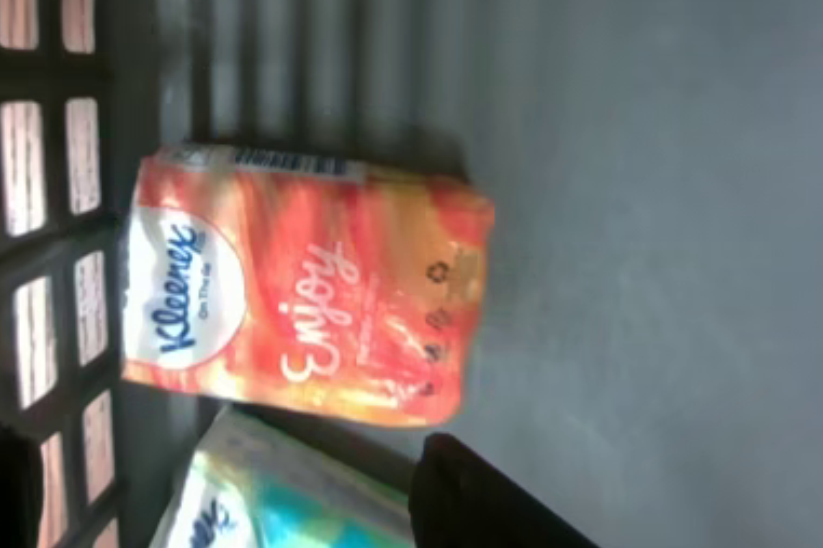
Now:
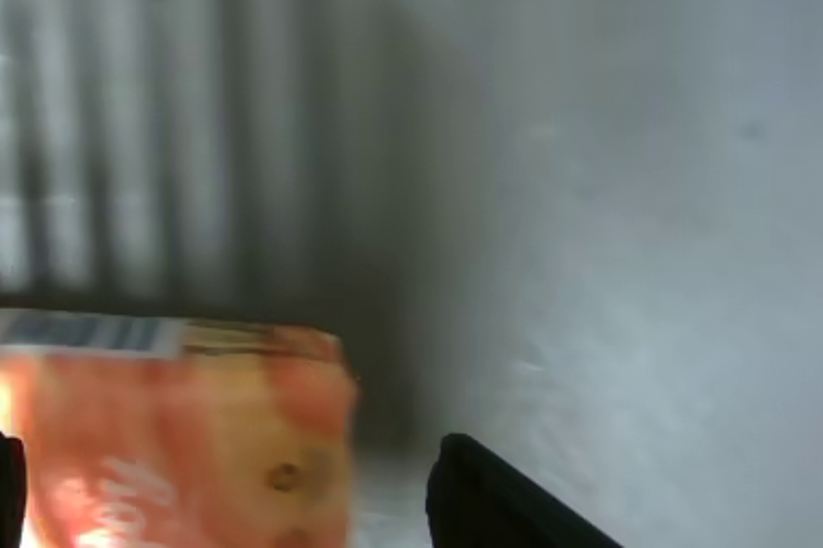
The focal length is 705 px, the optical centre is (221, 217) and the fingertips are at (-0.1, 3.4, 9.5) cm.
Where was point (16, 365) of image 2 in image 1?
[247, 179]
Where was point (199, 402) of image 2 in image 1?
[380, 213]
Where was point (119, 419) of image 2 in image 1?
[321, 221]
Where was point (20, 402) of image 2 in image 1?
[249, 204]
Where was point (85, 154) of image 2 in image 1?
[293, 34]
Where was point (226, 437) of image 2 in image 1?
[398, 239]
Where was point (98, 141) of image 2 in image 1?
[304, 24]
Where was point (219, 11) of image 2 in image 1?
out of view
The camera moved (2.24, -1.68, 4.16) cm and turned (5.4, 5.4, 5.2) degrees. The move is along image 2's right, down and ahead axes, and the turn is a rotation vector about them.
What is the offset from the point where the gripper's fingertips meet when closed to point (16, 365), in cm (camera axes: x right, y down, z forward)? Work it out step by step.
Match in image 1: (247, 179)
Lens distortion: small
With the camera's turn undone = (247, 179) rotated by (-5.4, -5.4, -5.2) degrees = (180, 246)
Disparity in x = 180 - 16 = 164 px
Pixels from centre = 180 - 221 = -41 px
Depth = (focal length * move right - pixels from centre * move ahead) / disparity = (705 * 2.24 - (-41) * 4.16) / 164 = (1579.2 - (-170.56)) / 164 = 1749.76 / 164 = 10.7 cm
Right of the camera = (x - centre x) * depth / focal length = (16 - 221) * 10.7 / 705 = -3.1 cm
Down from the camera = (y - centre y) * depth / focal length = (365 - 217) * 10.7 / 705 = 2.2 cm
From the fingertips = (right, down, depth) - fingertips = (-3.1, 2.2, 10.7) - (-0.1, 3.4, 9.5) = (-3.0, -1.2, 1.2) cm
Between the fingers? no
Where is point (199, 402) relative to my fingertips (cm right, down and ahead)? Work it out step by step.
Match in image 1: (380, 213)
Lens distortion: small
With the camera's turn undone = (380, 213) rotated by (-5.4, -5.4, -5.2) degrees = (314, 268)
Disparity in y = 268 - 402 = -134 px
Pixels from centre = 268 - 217 = 51 px
Depth = (focal length * move down - pixels from centre * move ahead) / disparity = (705 * (-1.68) - 51 * 4.16) / (-134) = (-1184.4 - 212.16) / (-134) = -1396.56 / (-134) = 10.4 cm
Right of the camera = (x - centre x) * depth / focal length = (199 - 221) * 10.4 / 705 = -0.3 cm
Down from the camera = (y - centre y) * depth / focal length = (402 - 217) * 10.4 / 705 = 2.7 cm
From the fingertips = (right, down, depth) - fingertips = (-0.3, 2.7, 10.4) - (-0.1, 3.4, 9.5) = (-0.2, -0.7, 0.9) cm
Between the fingers? maybe
